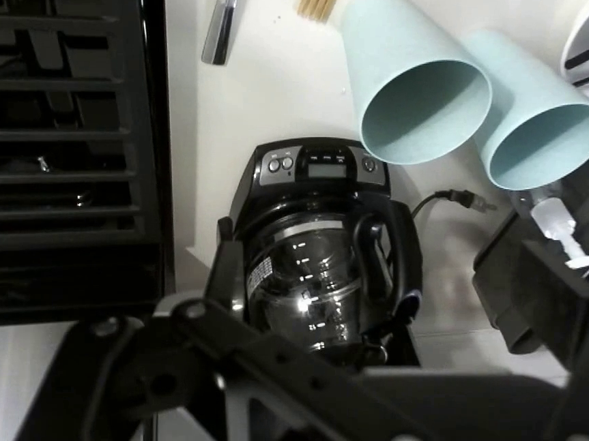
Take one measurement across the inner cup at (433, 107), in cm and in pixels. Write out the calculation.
True size ≈ 9.0 cm
Endpoints: (366, 146), (486, 78)
Size in pixels = √((486 − 366)² + (146 − 78)²) = 138 px
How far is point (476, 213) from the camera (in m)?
0.64
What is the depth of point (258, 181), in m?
0.47
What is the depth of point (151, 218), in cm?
50.2
